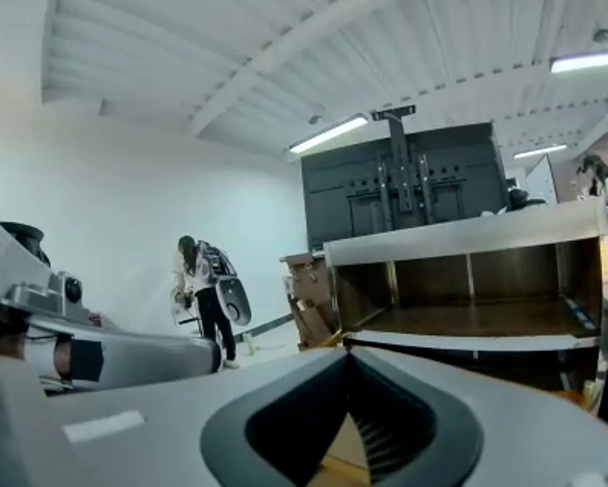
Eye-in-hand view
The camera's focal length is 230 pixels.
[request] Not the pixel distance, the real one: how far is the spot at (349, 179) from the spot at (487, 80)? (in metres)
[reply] Roughly 2.51 m.
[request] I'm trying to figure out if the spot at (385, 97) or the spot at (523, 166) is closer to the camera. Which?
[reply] The spot at (385, 97) is nearer.
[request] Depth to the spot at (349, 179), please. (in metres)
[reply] That's 1.26 m.
